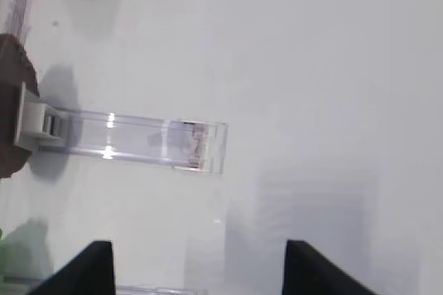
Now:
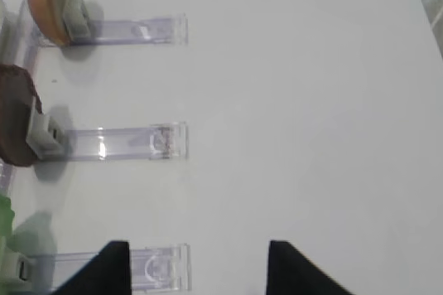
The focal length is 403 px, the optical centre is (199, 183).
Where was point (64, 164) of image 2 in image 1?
[65, 158]
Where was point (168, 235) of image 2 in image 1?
[185, 275]
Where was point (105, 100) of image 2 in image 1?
[123, 68]
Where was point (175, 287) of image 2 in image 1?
out of view
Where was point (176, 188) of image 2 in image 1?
[202, 213]
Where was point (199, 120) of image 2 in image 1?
[244, 119]
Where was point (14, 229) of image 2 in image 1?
[3, 240]
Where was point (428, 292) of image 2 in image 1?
out of view
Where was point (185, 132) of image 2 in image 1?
[223, 135]
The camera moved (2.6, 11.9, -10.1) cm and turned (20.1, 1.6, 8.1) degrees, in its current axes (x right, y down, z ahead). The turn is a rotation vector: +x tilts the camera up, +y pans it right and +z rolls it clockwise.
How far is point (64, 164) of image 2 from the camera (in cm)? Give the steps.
Match in image 1: (65, 158)
Lens distortion: small
With the camera's turn undone = (65, 158) rotated by (-20.1, -1.6, -8.1) degrees = (53, 325)
Shift in y = 325 - 164 = 161 px
Pixels from centre = 325 - 183 = 142 px
Depth = (focal length · move down - pixels from centre · move ahead) / shift = (403 · 11.9 - 142 · (-10.1)) / 161 = (4795.7 - (-1434.2)) / 161 = 6229.9 / 161 = 38.7 cm
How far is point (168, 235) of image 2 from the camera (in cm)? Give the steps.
Match in image 1: (185, 275)
Lens distortion: small
With the camera's turn undone = (185, 275) rotated by (-20.1, -1.6, -8.1) degrees = (197, 446)
Shift in y = 446 - 235 = 211 px
Pixels from centre = 446 - 183 = 263 px
Depth = (focal length · move down - pixels from centre · move ahead) / shift = (403 · 11.9 - 263 · (-10.1)) / 211 = (4795.7 - (-2656.3)) / 211 = 7452 / 211 = 35.3 cm
